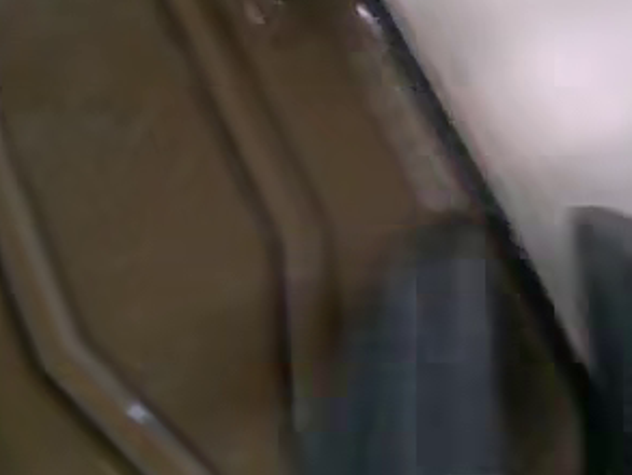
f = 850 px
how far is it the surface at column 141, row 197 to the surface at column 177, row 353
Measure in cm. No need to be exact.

around 2cm

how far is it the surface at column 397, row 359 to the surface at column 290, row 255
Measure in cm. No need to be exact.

around 3cm

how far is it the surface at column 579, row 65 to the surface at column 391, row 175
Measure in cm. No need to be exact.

around 3cm

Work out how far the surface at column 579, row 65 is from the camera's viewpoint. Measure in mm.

around 106mm

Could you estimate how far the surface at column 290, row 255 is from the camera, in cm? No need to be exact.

around 10cm

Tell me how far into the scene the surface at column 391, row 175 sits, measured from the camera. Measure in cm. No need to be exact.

around 10cm

